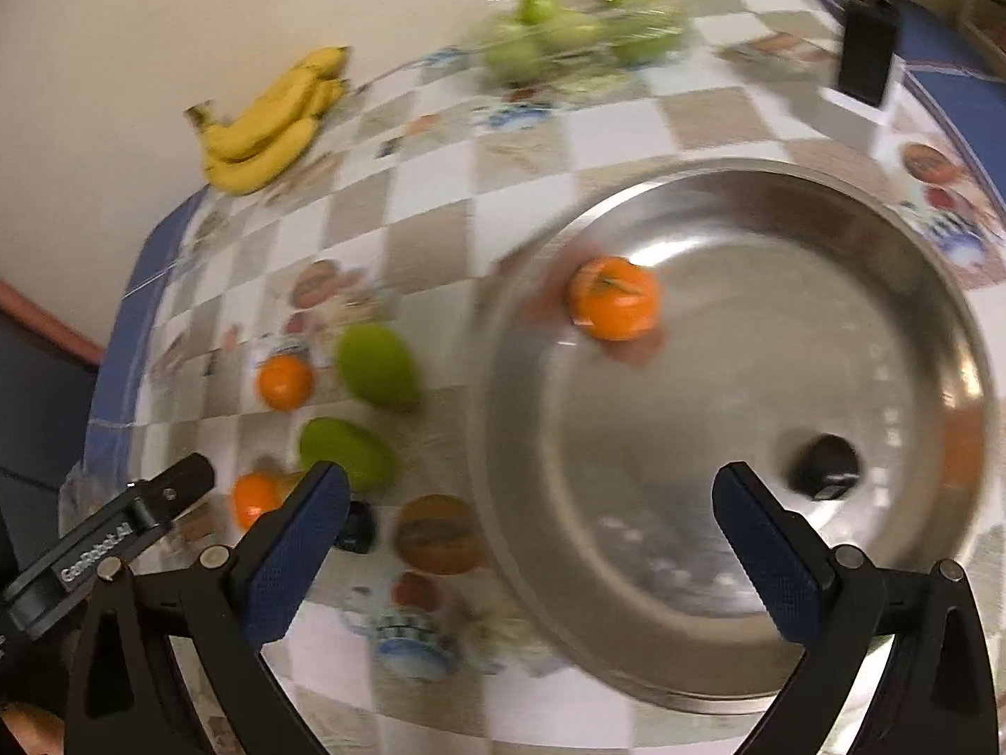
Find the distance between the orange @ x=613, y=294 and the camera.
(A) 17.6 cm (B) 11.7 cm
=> A
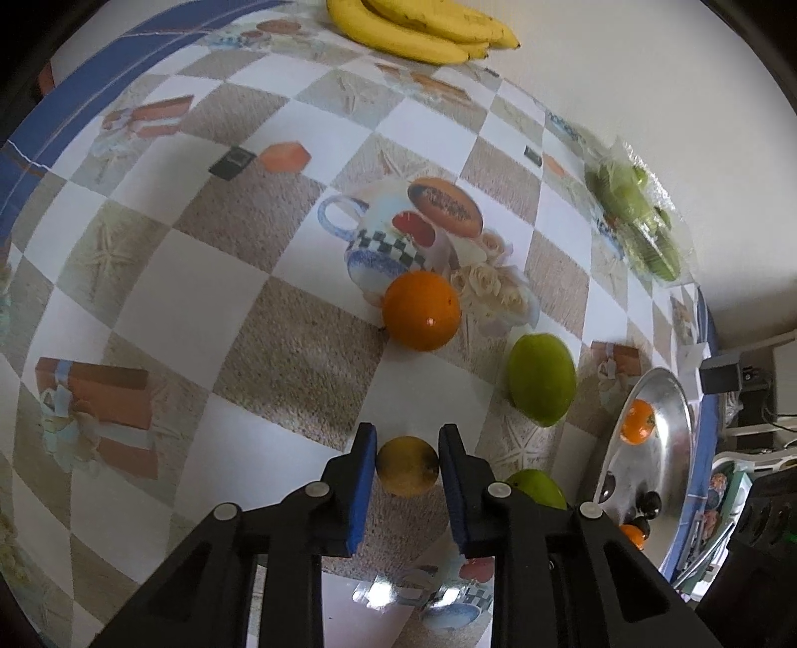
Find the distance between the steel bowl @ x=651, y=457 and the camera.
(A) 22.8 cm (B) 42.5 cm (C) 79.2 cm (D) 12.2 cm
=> A
